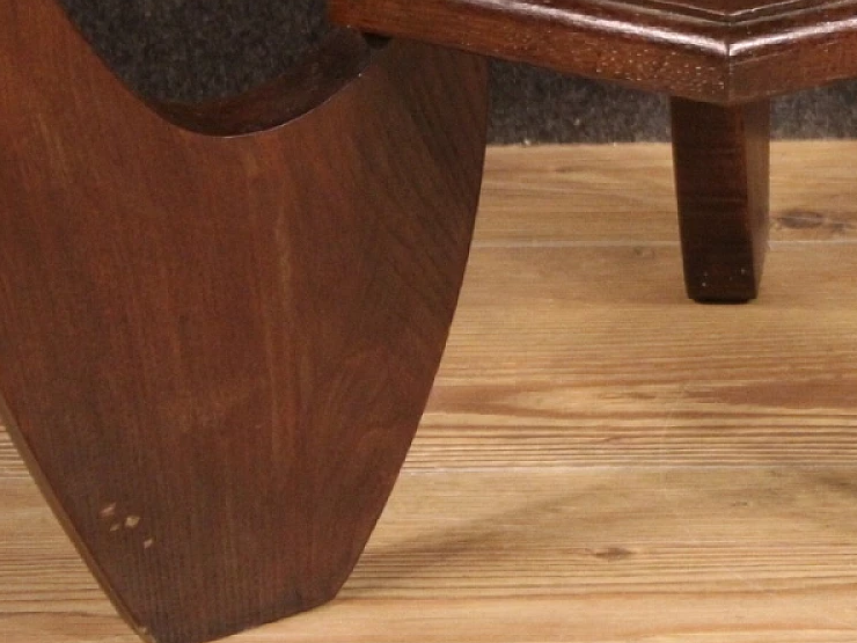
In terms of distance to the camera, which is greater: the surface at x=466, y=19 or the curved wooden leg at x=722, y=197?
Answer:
curved wooden leg at x=722, y=197
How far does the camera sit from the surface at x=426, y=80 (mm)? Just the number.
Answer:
1376
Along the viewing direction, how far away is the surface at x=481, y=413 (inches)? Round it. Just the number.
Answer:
60
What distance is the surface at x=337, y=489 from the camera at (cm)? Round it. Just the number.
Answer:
138
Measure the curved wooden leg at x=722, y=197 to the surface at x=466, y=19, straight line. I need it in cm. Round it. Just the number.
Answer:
32
